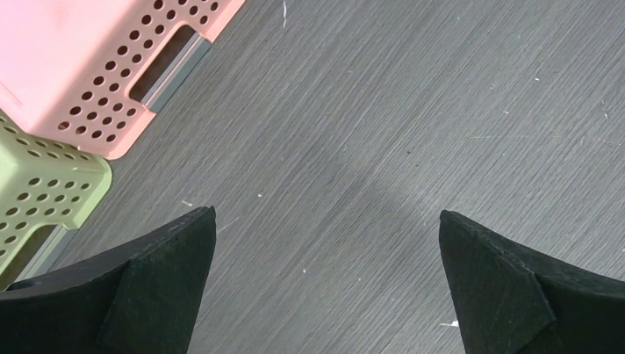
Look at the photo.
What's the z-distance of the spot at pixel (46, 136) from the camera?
29.0cm.
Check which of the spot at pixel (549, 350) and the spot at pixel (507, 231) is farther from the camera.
The spot at pixel (507, 231).
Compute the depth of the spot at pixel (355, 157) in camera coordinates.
30.9cm.
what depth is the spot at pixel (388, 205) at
30.1cm.
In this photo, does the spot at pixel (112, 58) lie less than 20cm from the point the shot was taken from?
No.
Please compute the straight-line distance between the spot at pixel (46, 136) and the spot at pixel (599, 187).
41.4cm.
